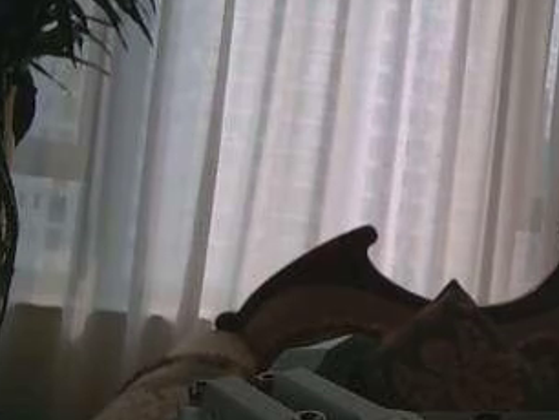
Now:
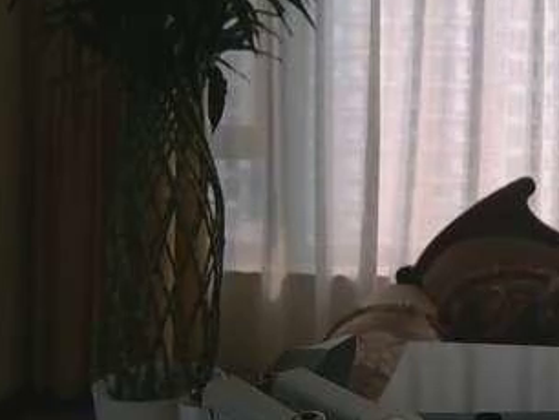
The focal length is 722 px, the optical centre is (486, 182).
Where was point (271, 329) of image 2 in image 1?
[67, 373]
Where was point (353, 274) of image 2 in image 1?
[171, 315]
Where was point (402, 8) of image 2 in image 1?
[257, 36]
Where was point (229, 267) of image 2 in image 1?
[21, 300]
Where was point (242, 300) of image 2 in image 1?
[34, 338]
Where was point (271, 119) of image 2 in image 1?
[94, 137]
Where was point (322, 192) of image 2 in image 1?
[145, 223]
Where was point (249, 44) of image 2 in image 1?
[68, 52]
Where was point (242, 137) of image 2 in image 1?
[57, 154]
